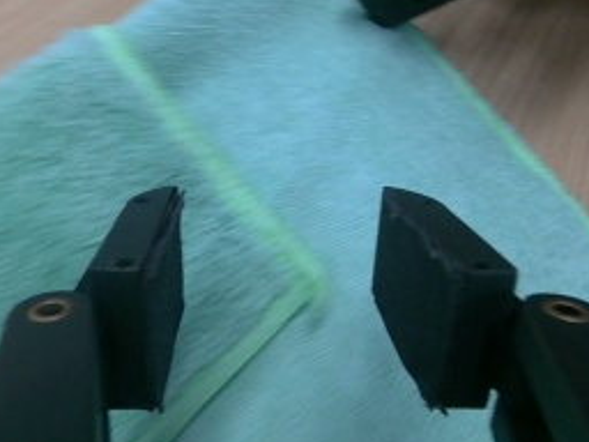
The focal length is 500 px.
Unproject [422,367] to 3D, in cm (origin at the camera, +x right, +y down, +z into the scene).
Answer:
(2.1, 2.5, 8.6)

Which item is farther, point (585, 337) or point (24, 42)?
point (24, 42)

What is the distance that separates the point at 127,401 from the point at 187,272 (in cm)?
5.4

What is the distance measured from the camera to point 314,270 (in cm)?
14.2

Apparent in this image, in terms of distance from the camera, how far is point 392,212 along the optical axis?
0.330ft

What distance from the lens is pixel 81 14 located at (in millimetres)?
172

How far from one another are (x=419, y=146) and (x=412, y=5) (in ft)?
0.158

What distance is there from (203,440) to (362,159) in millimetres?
95

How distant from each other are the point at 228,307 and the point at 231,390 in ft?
0.070

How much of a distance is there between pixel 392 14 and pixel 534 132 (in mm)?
63

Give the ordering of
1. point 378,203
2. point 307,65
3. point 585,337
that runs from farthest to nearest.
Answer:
1. point 307,65
2. point 378,203
3. point 585,337

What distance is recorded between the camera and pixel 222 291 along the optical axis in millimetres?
132

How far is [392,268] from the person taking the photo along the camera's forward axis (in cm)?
10.0

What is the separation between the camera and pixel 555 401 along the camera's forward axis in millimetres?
63

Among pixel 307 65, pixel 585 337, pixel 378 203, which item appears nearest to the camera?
pixel 585 337

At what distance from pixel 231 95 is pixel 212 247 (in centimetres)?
5.7

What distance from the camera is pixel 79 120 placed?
0.484 ft

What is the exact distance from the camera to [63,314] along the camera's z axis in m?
0.068

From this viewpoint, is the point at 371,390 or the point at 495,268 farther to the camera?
the point at 371,390

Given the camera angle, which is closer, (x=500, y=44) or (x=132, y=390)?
(x=132, y=390)

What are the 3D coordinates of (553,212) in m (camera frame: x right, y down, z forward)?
(0.081, -0.002, 0.166)

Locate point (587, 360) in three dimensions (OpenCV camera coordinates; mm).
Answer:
(37, 18, 65)

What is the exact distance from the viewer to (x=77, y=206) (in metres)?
0.136
